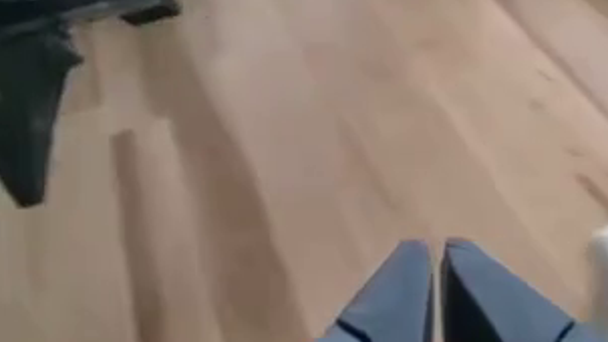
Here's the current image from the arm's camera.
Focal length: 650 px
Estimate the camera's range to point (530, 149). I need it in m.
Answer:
Approx. 0.402 m
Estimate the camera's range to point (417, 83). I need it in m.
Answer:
Approx. 0.462 m
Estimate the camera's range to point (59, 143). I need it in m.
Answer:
Approx. 0.493 m
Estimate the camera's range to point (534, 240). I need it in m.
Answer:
Approx. 0.358 m
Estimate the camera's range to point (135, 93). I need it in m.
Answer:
Approx. 0.516 m
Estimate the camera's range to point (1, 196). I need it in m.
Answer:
Approx. 0.469 m
